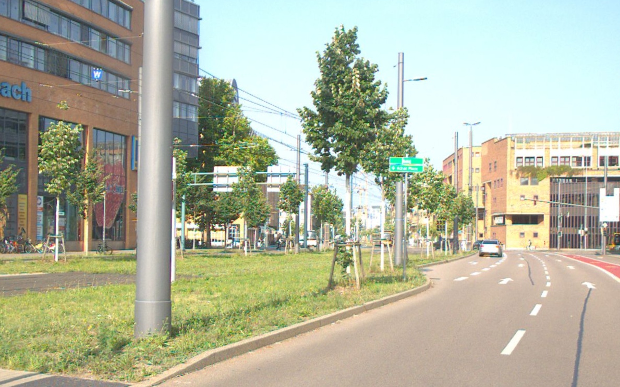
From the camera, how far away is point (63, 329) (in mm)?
11157

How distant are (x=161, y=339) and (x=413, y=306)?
8151 millimetres

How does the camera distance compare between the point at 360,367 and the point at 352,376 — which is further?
the point at 360,367

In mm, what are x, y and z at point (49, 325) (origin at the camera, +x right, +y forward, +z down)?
(-3672, 11768, 1779)

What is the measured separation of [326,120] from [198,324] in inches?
363

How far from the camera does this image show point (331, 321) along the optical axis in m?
13.8

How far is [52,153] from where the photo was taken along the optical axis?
117ft

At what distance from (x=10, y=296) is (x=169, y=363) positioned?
464 inches

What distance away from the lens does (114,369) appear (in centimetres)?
855

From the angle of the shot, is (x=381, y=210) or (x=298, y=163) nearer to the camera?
(x=381, y=210)

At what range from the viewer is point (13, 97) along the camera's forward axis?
63919 mm

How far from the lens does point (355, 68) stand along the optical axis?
2020 cm

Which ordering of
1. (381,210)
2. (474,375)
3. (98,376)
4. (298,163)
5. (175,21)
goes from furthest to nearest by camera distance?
(298,163) → (381,210) → (175,21) → (474,375) → (98,376)

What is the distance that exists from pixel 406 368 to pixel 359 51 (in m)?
12.1

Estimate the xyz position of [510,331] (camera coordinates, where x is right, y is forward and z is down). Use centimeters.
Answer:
(319, 1336, 209)

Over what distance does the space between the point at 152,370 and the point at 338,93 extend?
12320 millimetres

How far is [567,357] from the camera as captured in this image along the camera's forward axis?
1083cm

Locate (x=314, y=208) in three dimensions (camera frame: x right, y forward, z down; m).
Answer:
(0.40, 79.42, 1.34)

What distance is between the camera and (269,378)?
28.0 ft

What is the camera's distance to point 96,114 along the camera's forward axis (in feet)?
244

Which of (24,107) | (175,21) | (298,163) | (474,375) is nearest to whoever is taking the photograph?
(474,375)

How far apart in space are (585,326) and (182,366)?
27.4ft

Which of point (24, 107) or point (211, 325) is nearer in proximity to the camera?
point (211, 325)
